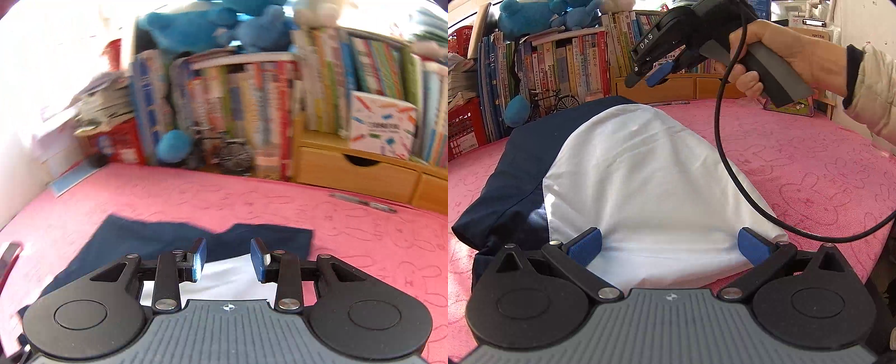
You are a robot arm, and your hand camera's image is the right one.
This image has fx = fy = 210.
Work out how far the pink cover at (812,173) is from the camera's viewpoint.
(A) 147 mm
(B) 89 mm
(C) 245 mm
(C)
Compute the norm of the vector from the surface at (829,280) to the pink cover at (812,173).
(A) 242 mm
(B) 358 mm
(A)
How far does the camera sit from the surface at (799,145)?
(A) 598 mm
(B) 336 mm
(B)
Please estimate how far the surface at (755,50) lies from the surface at (799,145).
(A) 405 mm
(B) 246 mm
(B)
Who is nearer to the camera, the surface at (836,230) or the surface at (829,280)?
(A) the surface at (836,230)
(B) the surface at (829,280)
(B)
In this picture, how far from the camera is the surface at (755,50)?
(A) 159 mm
(B) 326 mm
(C) 77 mm
(A)
